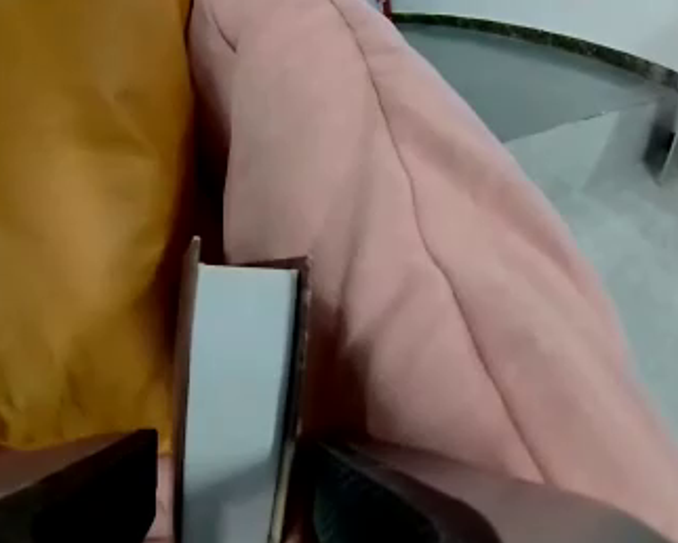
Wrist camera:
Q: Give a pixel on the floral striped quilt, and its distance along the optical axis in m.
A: There isn't a floral striped quilt in this view.
Q: how about the surface at x=260, y=228, is it farther than 0.31 m from the camera
(yes/no)
A: no
Q: Point to the orange-yellow pillow.
A: x=1, y=209
Q: How far is the surface at x=340, y=148 from the surface at x=432, y=228? Use a full sentence.
A: The distance of the surface at x=340, y=148 from the surface at x=432, y=228 is about 0.052 m.
